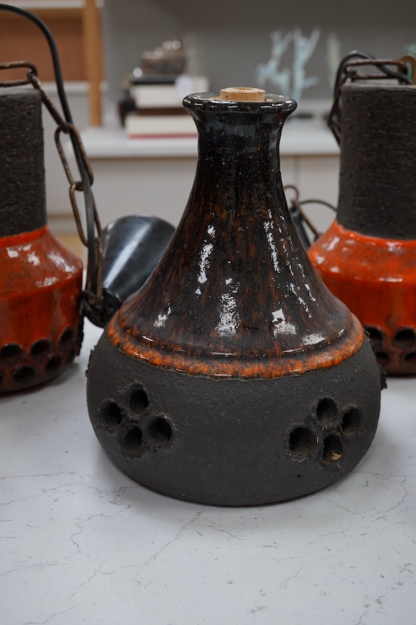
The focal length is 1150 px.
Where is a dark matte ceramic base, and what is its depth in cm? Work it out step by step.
Position in the image: (233, 426)
Edge pixels: (91, 420), (374, 432)
Apparent span = √((374 - 91)² + (432 - 420)²) = 283 px
True span ≈ 18.6 cm
Distance = focal length · true span / apparent span = 1150 · 18.6 / 283 = 75.6 cm
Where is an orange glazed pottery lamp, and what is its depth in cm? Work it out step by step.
Position in the image: (236, 337)
Edge pixels: (233, 504), (240, 87)
Apparent span = √((240 - 233)² + (504 - 87)²) = 417 px
True span ≈ 27.6 cm
Distance = focal length · true span / apparent span = 1150 · 27.6 / 417 = 76.1 cm
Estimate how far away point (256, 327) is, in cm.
75.1
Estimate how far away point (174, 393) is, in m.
0.744
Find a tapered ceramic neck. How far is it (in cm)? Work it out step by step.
Position in the image: (236, 264)
Edge pixels: (236, 377), (238, 102)
Apparent span = √((238 - 236)² + (377 - 102)²) = 275 px
True span ≈ 18.3 cm
Distance = focal length · true span / apparent span = 1150 · 18.3 / 275 = 76.5 cm
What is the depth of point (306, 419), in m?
0.746
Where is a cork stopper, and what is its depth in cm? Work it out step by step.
Position in the image: (243, 94)
Edge pixels: (220, 93), (265, 95)
Apparent span = √((265 - 220)² + (95 - 93)²) = 45 px
True span ≈ 2.9 cm
Distance = focal length · true span / apparent span = 1150 · 2.9 / 45 = 74.1 cm
